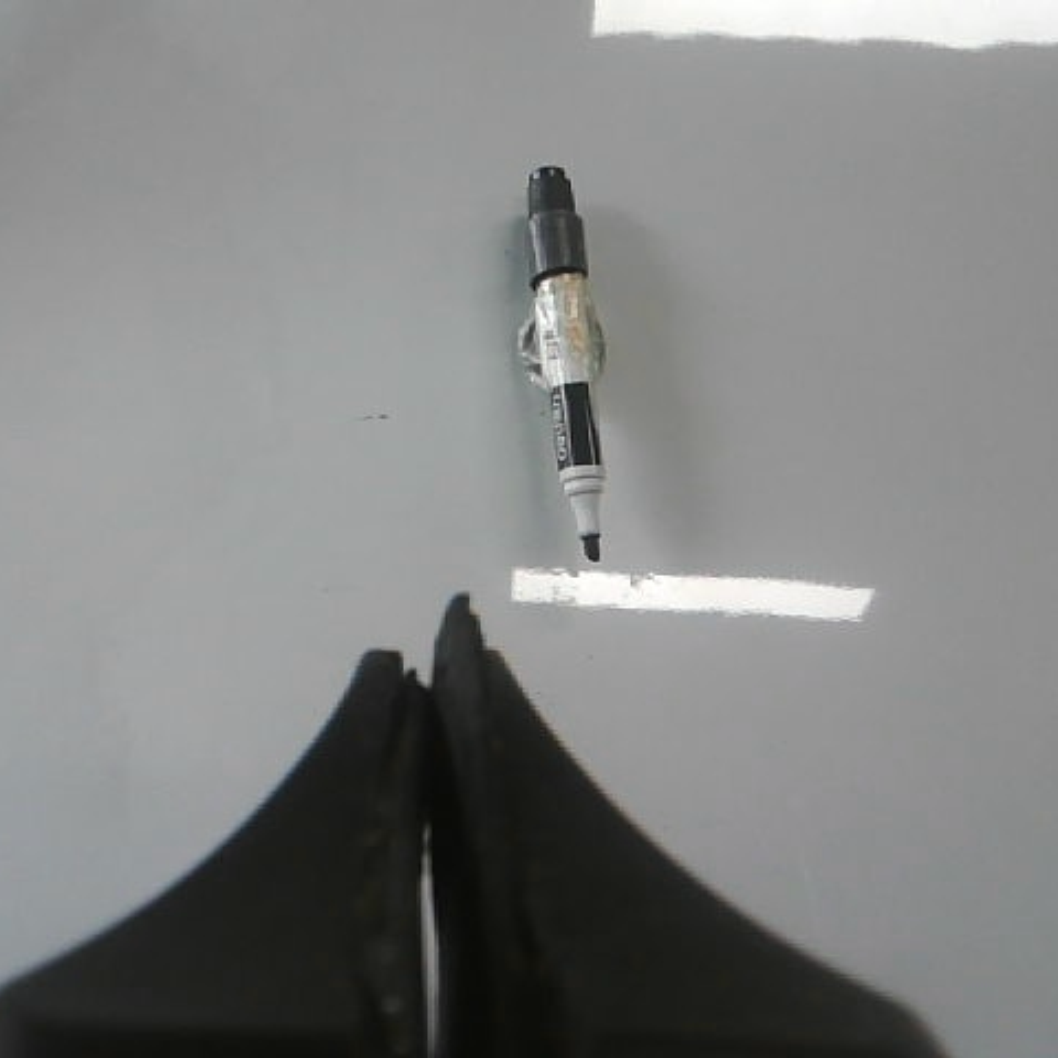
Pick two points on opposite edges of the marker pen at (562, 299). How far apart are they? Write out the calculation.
Actual size ~ 11.2 cm
Opposite edges: (562, 168), (562, 490)
Size in pixels = 490 - 168 = 322 px
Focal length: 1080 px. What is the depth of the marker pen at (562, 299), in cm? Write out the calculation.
Distance from the camera = focal length * actual size / size in pixels = 1080 * 11.2 / 322 = 37.6 cm
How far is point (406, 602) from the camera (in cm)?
36.7
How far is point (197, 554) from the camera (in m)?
0.370
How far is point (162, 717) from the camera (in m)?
0.360
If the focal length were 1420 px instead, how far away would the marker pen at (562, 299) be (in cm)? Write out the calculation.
Distance from the camera = focal length * actual size / size in pixels = 1420 * 11.2 / 322 = 49.4 cm
